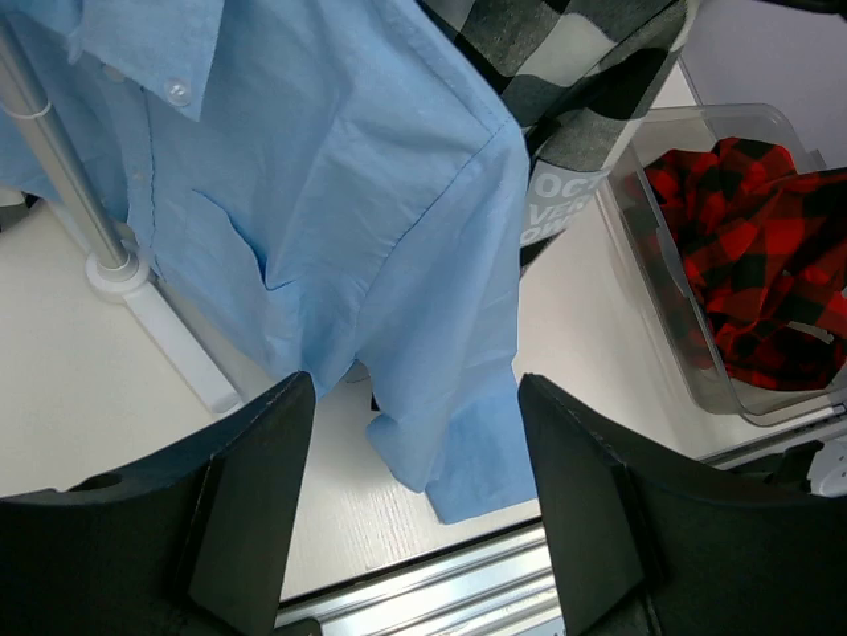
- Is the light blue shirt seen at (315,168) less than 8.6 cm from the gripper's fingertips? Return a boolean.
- false
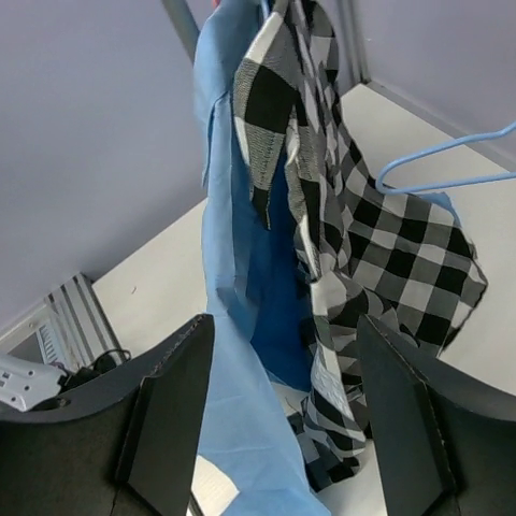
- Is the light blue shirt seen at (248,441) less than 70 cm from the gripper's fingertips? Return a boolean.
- true
